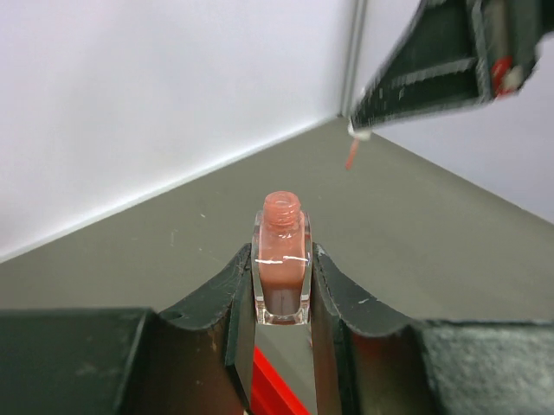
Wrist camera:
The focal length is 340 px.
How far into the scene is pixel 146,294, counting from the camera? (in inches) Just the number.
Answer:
21.8
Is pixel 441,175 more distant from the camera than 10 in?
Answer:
Yes
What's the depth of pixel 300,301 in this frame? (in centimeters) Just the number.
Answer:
11.7
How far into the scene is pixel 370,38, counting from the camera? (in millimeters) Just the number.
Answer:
885
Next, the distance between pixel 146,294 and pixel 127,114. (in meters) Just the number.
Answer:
0.340
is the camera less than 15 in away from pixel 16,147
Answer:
No
